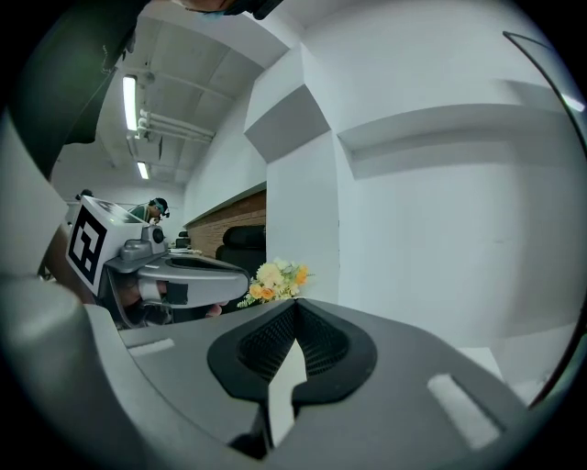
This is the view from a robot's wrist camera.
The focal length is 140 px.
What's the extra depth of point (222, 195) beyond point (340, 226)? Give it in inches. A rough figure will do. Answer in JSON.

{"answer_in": 36}

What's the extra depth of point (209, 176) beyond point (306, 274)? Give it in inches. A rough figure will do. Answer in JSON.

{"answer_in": 56}

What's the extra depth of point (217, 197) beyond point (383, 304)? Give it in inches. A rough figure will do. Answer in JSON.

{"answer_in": 39}

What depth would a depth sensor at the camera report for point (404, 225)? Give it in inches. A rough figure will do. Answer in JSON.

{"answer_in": 18}

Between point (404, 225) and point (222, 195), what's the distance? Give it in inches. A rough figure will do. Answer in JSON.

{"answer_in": 61}

